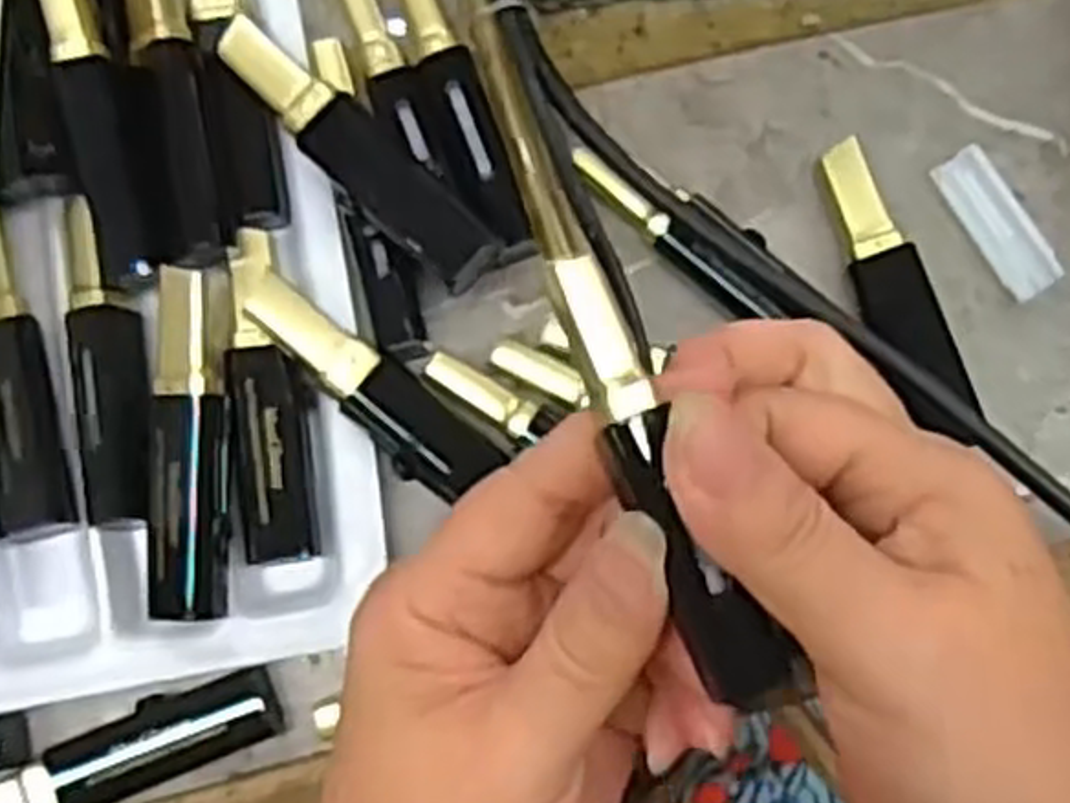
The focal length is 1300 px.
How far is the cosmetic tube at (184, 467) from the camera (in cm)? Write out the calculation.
Endpoints: (188, 269), (188, 624)
Actual size: about 8.5 cm
Size in the image = 624 - 269 = 355 px
Depth = focal length * actual size / size in the image = 1300 * 8.5 / 355 = 31.1 cm
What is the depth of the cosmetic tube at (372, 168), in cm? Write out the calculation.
Endpoints: (220, 22), (481, 276)
Actual size: about 8.9 cm
Size in the image = sqrt((481 - 220)^2 + (276 - 22)^2) = 364 px
Depth = focal length * actual size / size in the image = 1300 * 8.9 / 364 = 31.8 cm
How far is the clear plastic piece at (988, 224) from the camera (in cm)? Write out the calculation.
Endpoints: (951, 157), (1045, 295)
Actual size: about 4.3 cm
Size in the image = sqrt((1045 - 951)^2 + (295 - 157)^2) = 167 px
Depth = focal length * actual size / size in the image = 1300 * 4.3 / 167 = 33.5 cm
